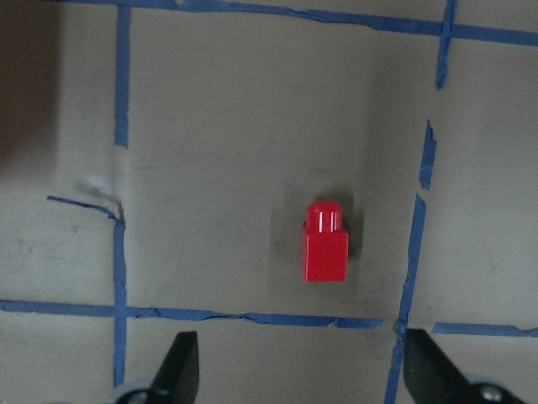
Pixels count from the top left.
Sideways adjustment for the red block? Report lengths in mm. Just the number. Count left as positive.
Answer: -28
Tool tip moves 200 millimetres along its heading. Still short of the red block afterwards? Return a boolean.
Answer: false
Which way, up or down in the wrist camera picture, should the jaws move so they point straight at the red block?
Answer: up
